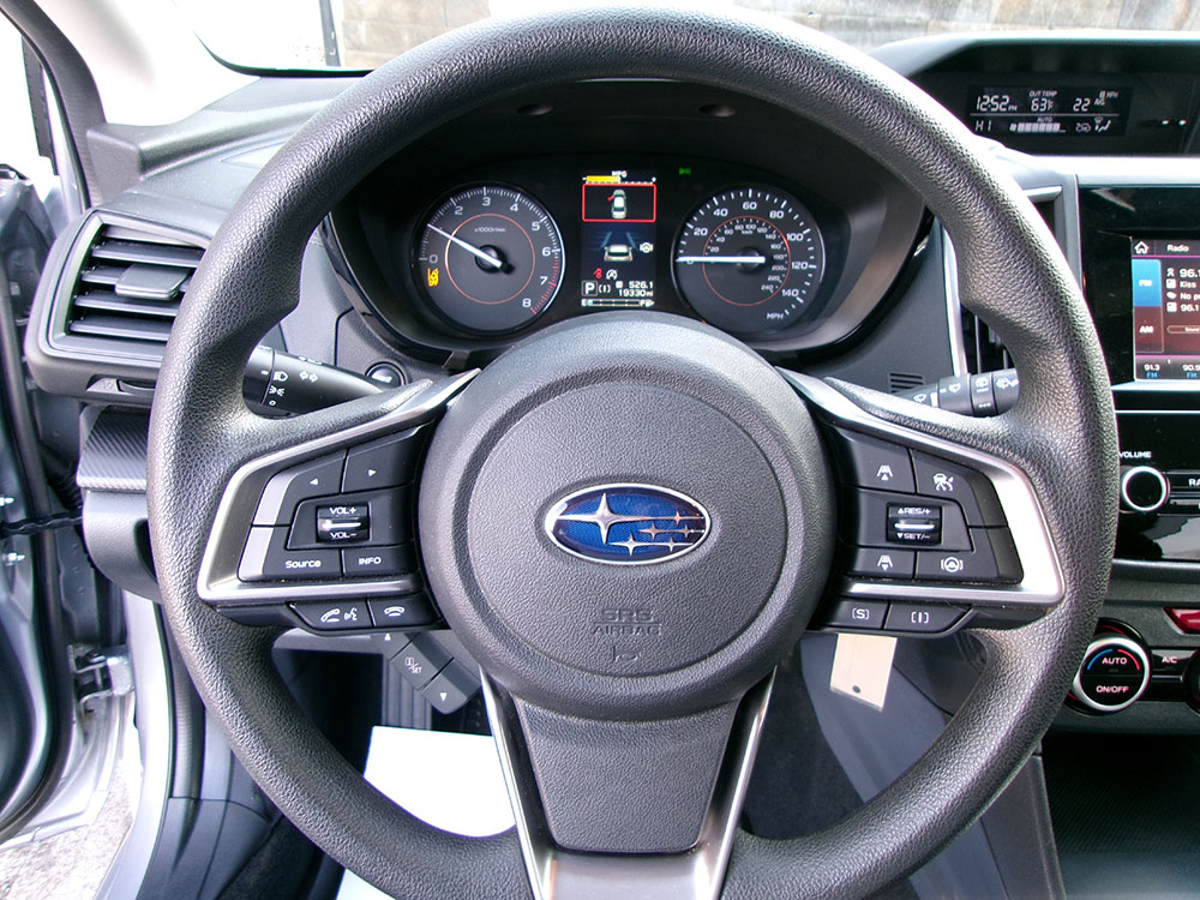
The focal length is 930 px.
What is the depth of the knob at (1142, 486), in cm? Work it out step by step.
Endpoints: (1120, 489), (1170, 489)
Physical size: about 2.8 cm
Apparent size = 1170 - 1120 = 50 px
Depth = focal length * physical size / apparent size = 930 * 2.8 / 50 = 52.1 cm
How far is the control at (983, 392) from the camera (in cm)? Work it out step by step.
Endpoints: (980, 373), (985, 416)
Physical size: about 2.0 cm
Apparent size = sqrt((985 - 980)^2 + (416 - 373)^2) = 43 px
Depth = focal length * physical size / apparent size = 930 * 2.0 / 43 = 43.3 cm
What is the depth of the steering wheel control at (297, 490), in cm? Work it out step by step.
Endpoints: (254, 517), (344, 459)
Physical size: about 4.2 cm
Apparent size = sqrt((344 - 254)^2 + (517 - 459)^2) = 107 px
Depth = focal length * physical size / apparent size = 930 * 4.2 / 107 = 36.5 cm
